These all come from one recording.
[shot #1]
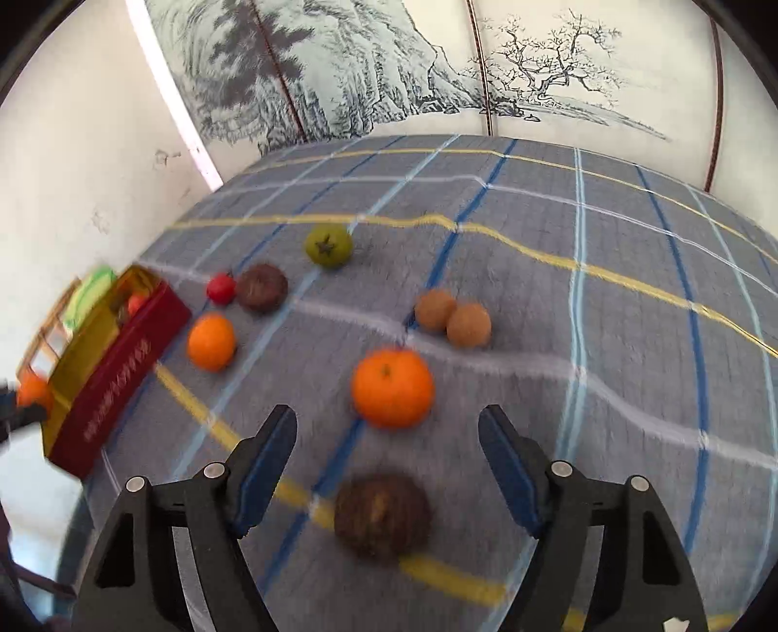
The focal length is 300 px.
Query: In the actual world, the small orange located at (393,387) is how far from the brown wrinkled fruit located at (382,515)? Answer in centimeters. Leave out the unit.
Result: 5.5
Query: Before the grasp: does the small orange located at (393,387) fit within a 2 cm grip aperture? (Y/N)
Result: N
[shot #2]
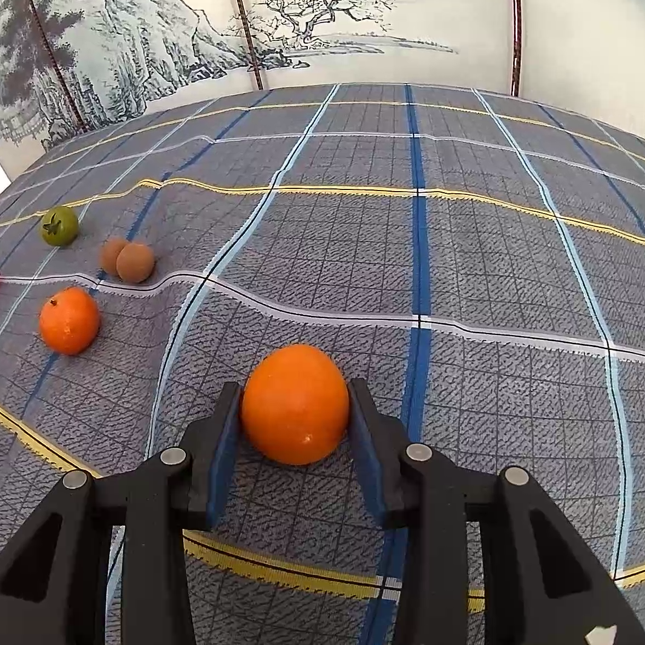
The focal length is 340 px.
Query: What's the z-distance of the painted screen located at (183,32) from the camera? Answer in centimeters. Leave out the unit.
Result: 48.5
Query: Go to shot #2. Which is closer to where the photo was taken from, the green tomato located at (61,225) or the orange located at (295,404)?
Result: orange
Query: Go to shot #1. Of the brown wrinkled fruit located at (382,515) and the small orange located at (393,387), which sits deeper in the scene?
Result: small orange
